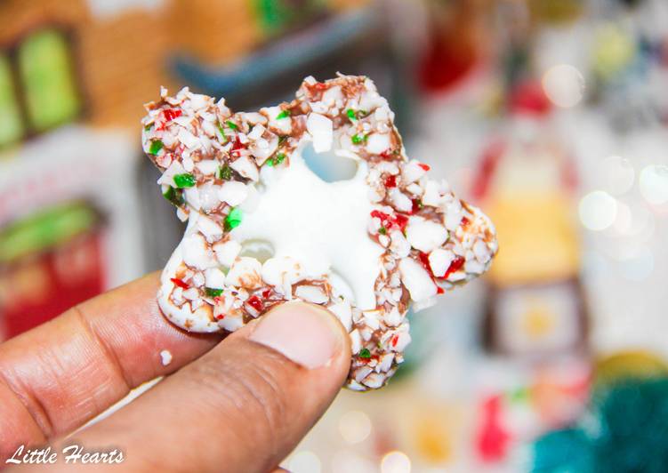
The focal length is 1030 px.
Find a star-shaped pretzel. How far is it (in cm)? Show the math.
Location: (308, 217)
Opposite edges: (145, 150), (470, 278)
Size in the image = √((470 - 145)² + (278 - 150)²) = 349 px
Real size ≈ 5.6 cm
Depth = focal length × real size / size in the image = 1030 × 5.6 / 349 = 16.5 cm
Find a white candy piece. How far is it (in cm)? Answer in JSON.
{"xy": [416, 280], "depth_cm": 16.6}
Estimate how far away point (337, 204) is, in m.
0.168
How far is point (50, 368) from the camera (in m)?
0.184
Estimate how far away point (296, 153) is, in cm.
16.8
